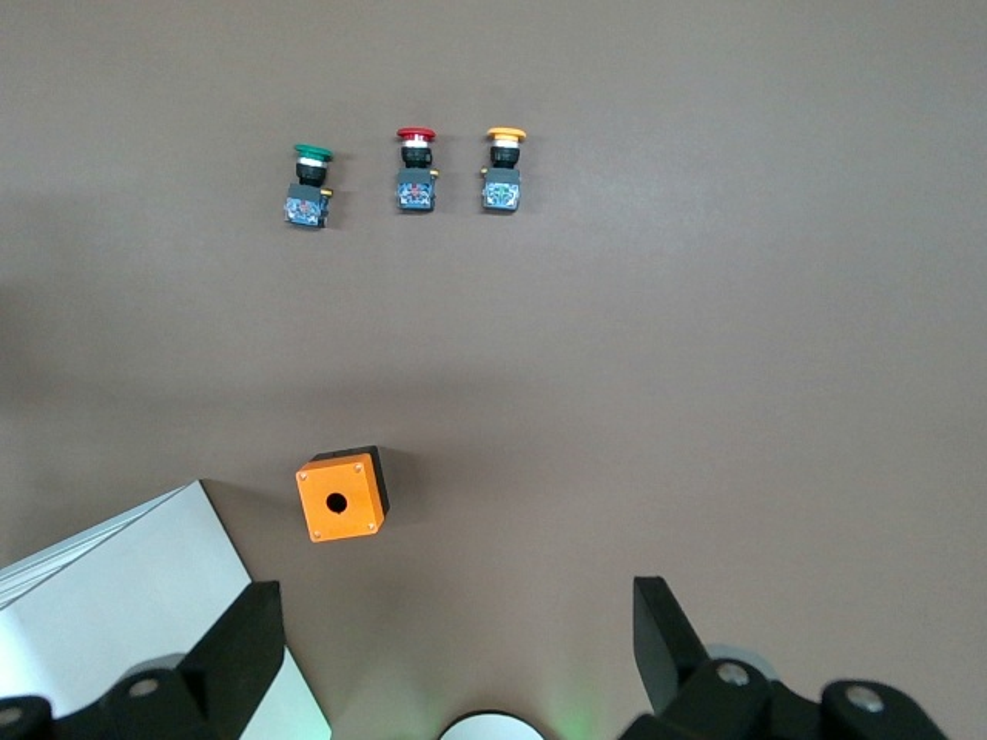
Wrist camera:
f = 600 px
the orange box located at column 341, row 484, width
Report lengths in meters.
Around 0.085 m
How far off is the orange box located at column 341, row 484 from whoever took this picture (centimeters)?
Around 61.0 cm
